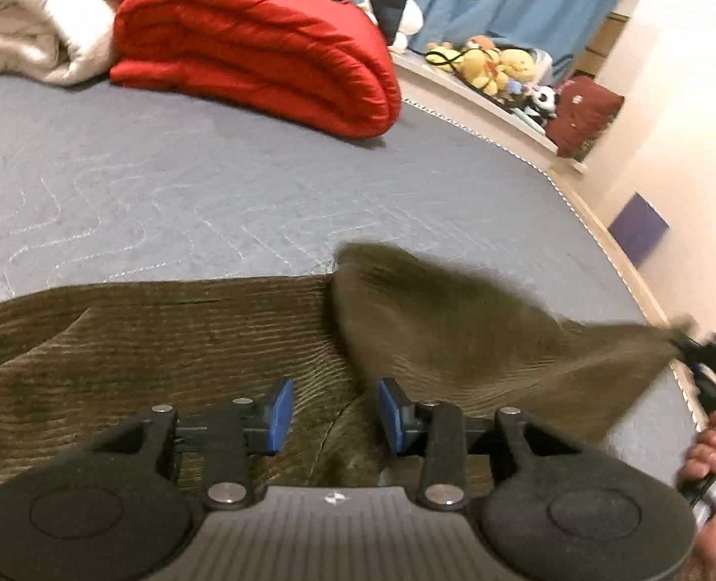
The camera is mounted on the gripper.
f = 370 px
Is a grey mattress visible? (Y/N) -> Y
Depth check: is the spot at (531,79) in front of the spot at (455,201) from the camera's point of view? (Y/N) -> N
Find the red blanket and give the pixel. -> (259,49)
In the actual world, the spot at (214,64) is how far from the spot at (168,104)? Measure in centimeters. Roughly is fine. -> around 11 cm
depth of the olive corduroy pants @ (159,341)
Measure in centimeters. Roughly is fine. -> around 25 cm
